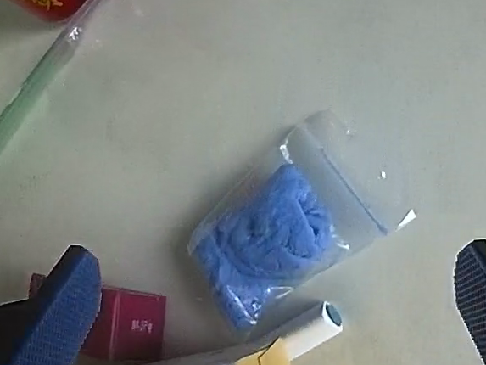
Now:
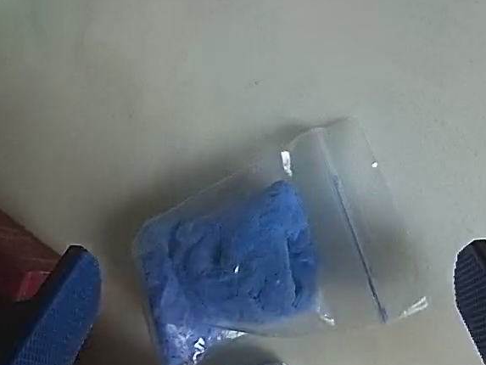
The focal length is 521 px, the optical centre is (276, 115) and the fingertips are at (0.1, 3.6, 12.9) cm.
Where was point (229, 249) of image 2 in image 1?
[258, 218]
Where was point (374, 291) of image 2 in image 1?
[372, 217]
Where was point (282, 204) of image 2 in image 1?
[288, 178]
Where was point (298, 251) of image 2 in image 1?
[309, 208]
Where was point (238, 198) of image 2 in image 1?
[256, 184]
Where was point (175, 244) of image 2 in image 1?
[219, 234]
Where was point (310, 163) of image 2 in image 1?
[301, 146]
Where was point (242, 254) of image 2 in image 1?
[268, 218]
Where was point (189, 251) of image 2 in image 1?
[231, 234]
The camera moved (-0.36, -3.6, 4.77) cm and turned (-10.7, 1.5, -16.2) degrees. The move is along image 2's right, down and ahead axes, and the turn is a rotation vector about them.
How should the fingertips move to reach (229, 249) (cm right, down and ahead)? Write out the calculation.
In image 1: (258, 218)
Lens distortion: small
Without the rotation = (258, 218) rotated by (10.7, -1.5, 16.2) degrees = (231, 110)
Shift in y = 110 − 249 = -139 px
Pixels from centre = 110 − 115 = -5 px
Depth = (focal length × move down − pixels from centre × move ahead) / shift = (521 × (-3.6) − (-5) × 4.77) / (-139) = (-1875.6 − (-23.85)) / (-139) = -1851.75 / (-139) = 13.3 cm
Right of the camera = (x − centre x) × depth / focal length = (229 − 276) × 13.3 / 521 = -1.2 cm
Down from the camera = (y − centre y) × depth / focal length = (249 − 115) × 13.3 / 521 = 3.4 cm
Offset = (right, down, depth) − fingertips = (-1.2, 3.4, 13.3) − (0.1, 3.6, 12.9) = (-1.3, -0.2, 0.4) cm
Is that point where the fingertips would close? yes
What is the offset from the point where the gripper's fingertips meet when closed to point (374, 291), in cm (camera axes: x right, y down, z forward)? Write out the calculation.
In image 1: (372, 217)
Lens distortion: large, but it mostly cancels out here
Without the rotation = (372, 217) rotated by (10.7, -1.5, 16.2) degrees = (338, 140)
Shift in y = 140 − 291 = -151 px
Pixels from centre = 140 − 115 = 25 px
Depth = (focal length × move down − pixels from centre × move ahead) / shift = (521 × (-3.6) − 25 × 4.77) / (-151) = (-1875.6 − 119.25) / (-151) = -1994.85 / (-151) = 13.2 cm
Right of the camera ≈ 2.6 cm
Down from the camera ≈ 4.7 cm
Offset = (right, down, depth) − fingertips = (2.6, 4.7, 13.2) − (0.1, 3.6, 12.9) = (2.5, 1.1, 0.3) cm
Is that point where the fingertips would close? maybe
